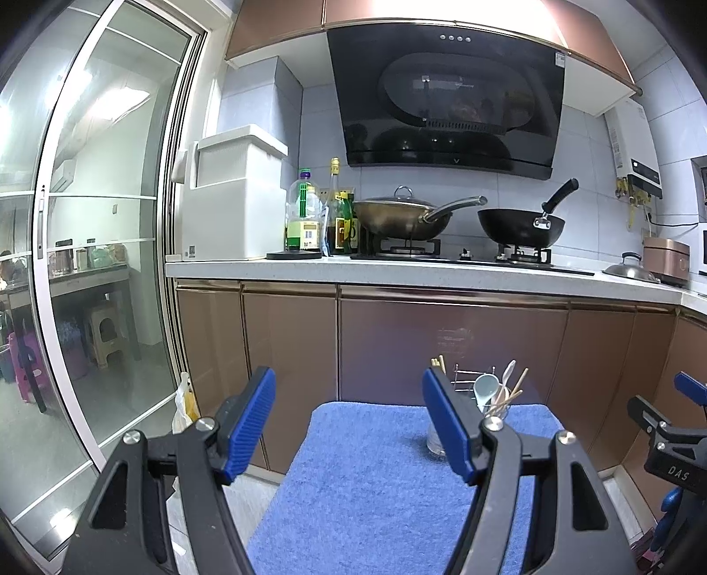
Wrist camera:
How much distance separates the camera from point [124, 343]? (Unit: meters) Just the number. 0.717
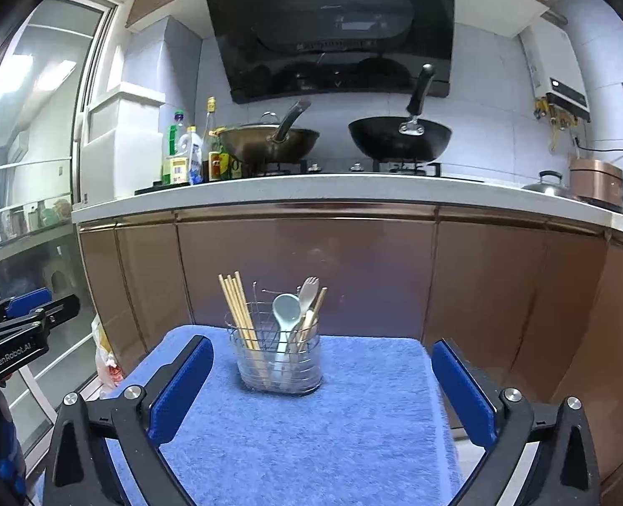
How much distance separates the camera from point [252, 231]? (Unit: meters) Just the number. 0.506
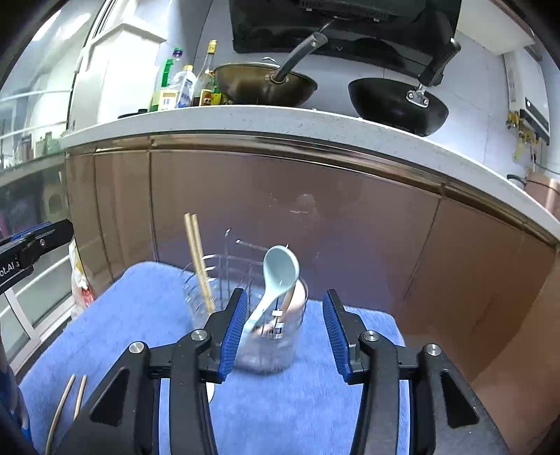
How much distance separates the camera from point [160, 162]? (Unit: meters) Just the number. 0.357
